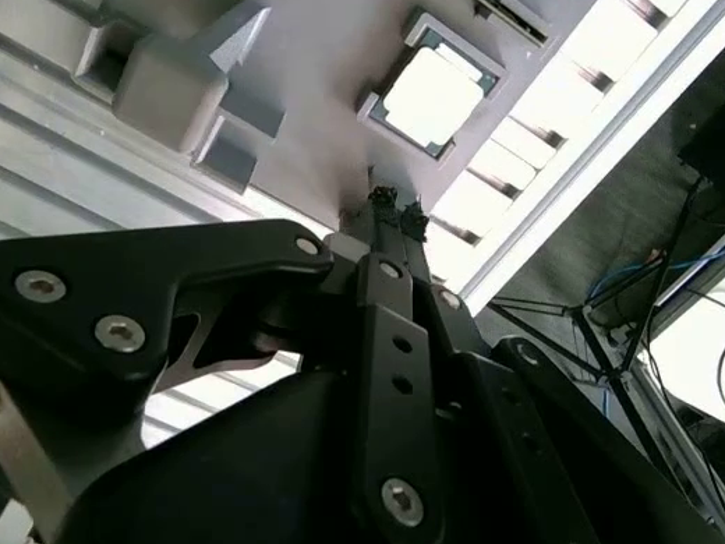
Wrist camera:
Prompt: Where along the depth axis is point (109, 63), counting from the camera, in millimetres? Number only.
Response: 279

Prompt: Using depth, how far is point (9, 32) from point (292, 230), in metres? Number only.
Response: 0.284

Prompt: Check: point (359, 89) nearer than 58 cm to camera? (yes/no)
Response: yes

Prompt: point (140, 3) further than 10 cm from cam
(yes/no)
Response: yes

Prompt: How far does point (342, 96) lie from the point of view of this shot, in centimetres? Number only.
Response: 31.0

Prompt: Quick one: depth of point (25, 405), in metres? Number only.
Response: 0.069

